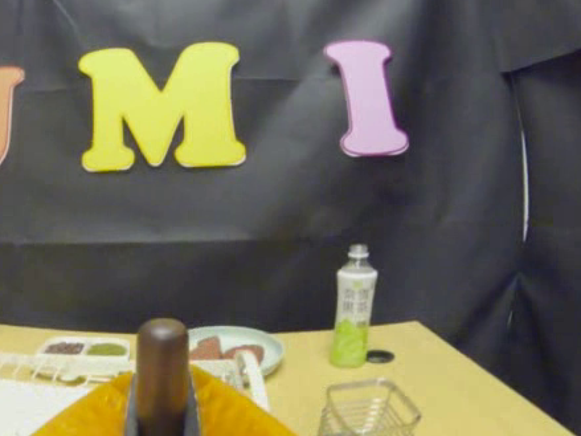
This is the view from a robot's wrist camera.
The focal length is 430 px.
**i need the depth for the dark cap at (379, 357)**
0.673 m

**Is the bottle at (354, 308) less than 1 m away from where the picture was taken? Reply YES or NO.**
YES

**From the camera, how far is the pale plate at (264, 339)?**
0.713 m

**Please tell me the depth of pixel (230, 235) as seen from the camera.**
0.878 m

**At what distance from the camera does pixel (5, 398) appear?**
0.406 m

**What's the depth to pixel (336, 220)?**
0.924 m

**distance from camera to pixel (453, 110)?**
0.968 m

